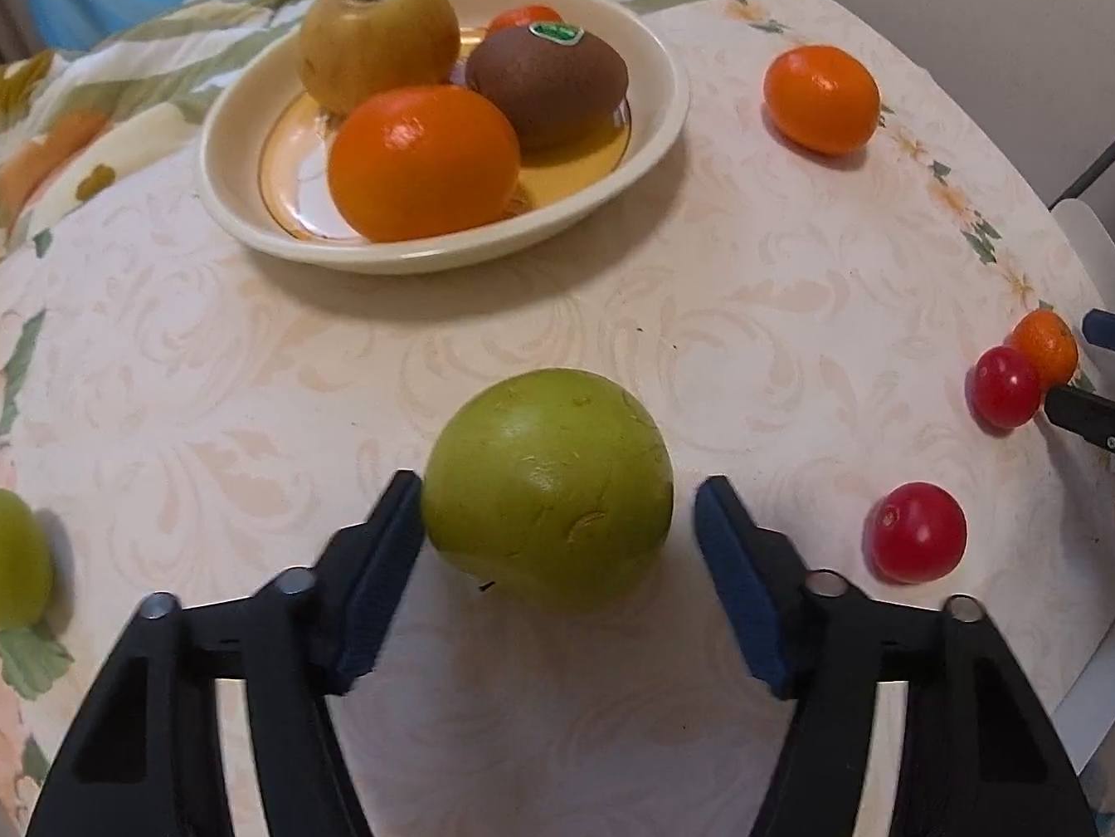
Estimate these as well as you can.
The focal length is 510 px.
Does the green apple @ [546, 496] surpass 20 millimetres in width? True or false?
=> True.
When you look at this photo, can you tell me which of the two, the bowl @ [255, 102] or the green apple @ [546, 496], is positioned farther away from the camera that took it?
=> The bowl.
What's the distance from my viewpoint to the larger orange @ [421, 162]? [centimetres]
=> Approximately 13 centimetres.
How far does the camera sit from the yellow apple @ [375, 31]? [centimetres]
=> Approximately 16 centimetres.
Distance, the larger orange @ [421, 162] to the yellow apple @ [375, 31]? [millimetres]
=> Approximately 83 millimetres.
